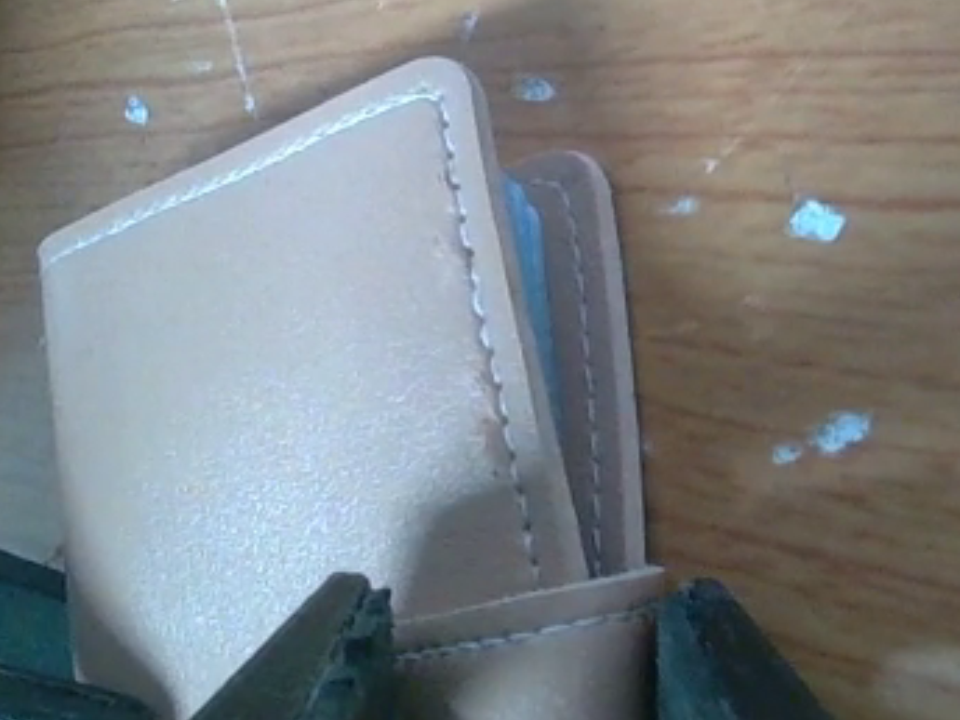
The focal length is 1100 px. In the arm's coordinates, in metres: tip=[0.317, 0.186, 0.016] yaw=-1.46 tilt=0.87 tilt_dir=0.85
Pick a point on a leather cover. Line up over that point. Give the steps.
Leather cover: pixel (294, 361)
Where the gripper would land: (537, 623)
Offset right in the image ≈ -0.022 m
Offset up in the image ≈ 0.024 m
Image right, in the arm's axes = (cos(yaw), sin(yaw)) = (cos(-1.46), sin(-1.46)) = (0.111, -0.994)
Image up, in the arm's axes = (-sin(yaw), cos(yaw)) = (0.994, 0.111)
Move = offset right × image right + offset up × image up = -0.022 × (0.111, -0.994) + 0.024 × (0.994, 0.111) = (0.021, 0.025) m
Target = tip + move = (0.317, 0.186) + (0.021, 0.025) = (0.338, 0.211) m
Length of the move = √(0.021² + 0.025²) = 0.033 m
Already lined up (within 0.02 m)? 0.033 ≥ 0.02, so no
